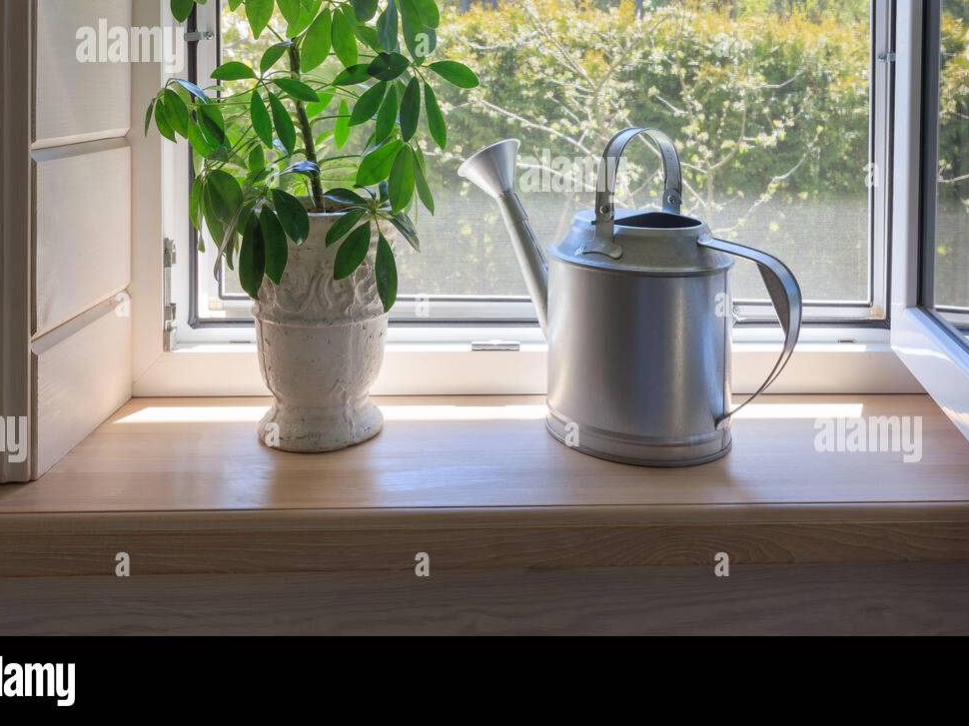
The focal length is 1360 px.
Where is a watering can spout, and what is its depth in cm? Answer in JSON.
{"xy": [511, 215], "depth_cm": 117.8}
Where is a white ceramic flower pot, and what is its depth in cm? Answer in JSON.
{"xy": [321, 350], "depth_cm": 109.7}
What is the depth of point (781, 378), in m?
1.296
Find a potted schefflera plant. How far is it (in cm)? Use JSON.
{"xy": [317, 154], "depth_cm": 113.3}
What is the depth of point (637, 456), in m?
1.109
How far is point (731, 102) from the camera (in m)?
1.303
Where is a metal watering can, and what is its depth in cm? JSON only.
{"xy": [636, 315], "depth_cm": 106.6}
